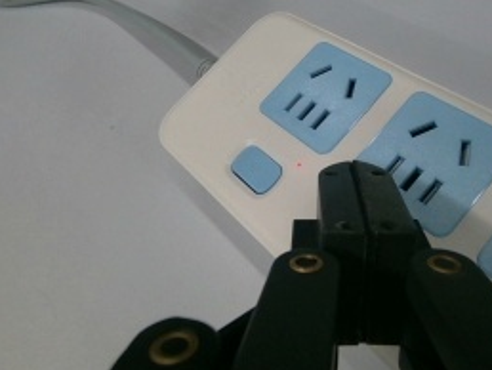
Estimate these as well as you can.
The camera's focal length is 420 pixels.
The real width of the blue switch is roughly 1 cm.
From the blue switch seen at (256, 166) to the white power strip seen at (220, 98) it is 3 cm.
